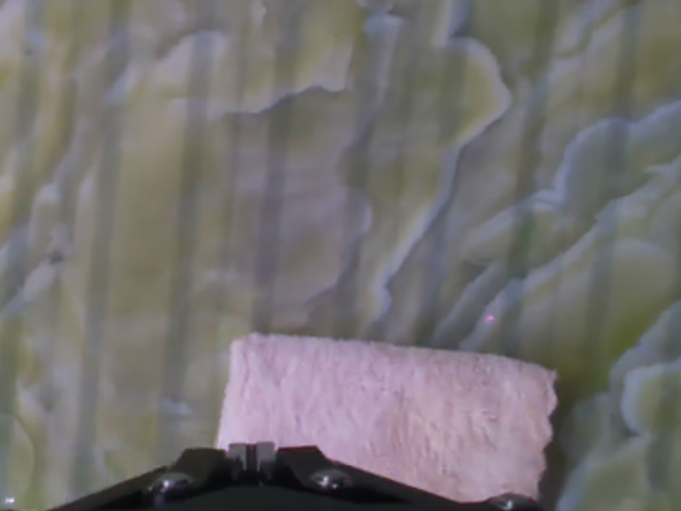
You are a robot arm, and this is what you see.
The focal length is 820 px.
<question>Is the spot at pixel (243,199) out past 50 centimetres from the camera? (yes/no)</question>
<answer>no</answer>
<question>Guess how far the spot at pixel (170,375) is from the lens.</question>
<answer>39.4 centimetres</answer>
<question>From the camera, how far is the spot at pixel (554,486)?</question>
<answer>41.6 centimetres</answer>
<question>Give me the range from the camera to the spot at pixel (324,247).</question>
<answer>39.4 centimetres</answer>
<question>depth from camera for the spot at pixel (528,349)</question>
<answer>40.8 centimetres</answer>
